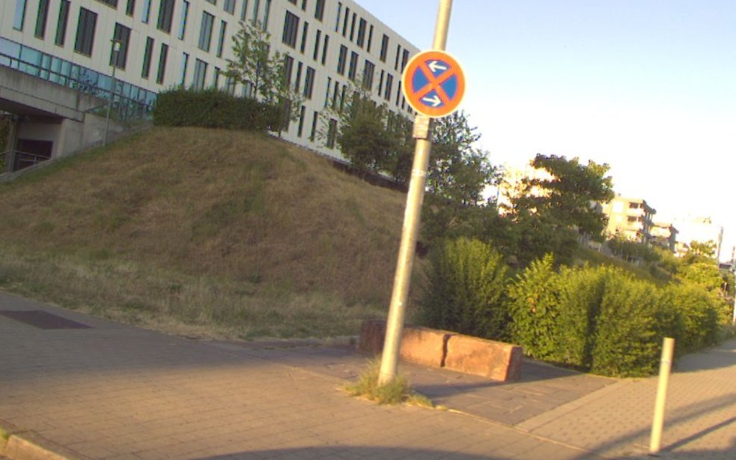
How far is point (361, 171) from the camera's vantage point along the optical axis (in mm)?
33059

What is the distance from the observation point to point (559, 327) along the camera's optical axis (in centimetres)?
1092

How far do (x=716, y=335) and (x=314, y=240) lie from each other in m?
13.3

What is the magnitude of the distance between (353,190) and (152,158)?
8.25 m

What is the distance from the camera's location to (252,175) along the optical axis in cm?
2594

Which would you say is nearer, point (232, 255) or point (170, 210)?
point (232, 255)

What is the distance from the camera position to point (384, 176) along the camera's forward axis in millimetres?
39940

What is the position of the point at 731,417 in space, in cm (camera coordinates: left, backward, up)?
(-411, -815, -204)

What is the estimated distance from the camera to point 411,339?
9.37 metres

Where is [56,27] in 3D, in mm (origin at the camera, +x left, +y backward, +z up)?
(18459, -45015, 11559)

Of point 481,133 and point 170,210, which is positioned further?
point 481,133

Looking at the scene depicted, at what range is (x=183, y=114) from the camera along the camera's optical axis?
32.3 metres

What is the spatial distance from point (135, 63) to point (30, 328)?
1790 inches

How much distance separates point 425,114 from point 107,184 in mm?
21678

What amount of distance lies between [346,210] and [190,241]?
4908 mm

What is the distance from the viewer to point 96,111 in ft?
135

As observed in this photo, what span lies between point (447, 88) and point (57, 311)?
5.84 m

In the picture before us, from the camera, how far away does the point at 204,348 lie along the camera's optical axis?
7977mm

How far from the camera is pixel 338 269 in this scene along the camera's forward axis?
1942cm

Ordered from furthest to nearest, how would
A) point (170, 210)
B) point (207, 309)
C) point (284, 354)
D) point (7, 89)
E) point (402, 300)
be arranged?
point (7, 89) → point (170, 210) → point (402, 300) → point (207, 309) → point (284, 354)

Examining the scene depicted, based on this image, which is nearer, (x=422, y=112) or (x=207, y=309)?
(x=422, y=112)

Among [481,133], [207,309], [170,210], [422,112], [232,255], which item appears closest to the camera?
[422,112]

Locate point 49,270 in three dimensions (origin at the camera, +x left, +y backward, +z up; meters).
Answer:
(5.83, -13.81, -0.73)
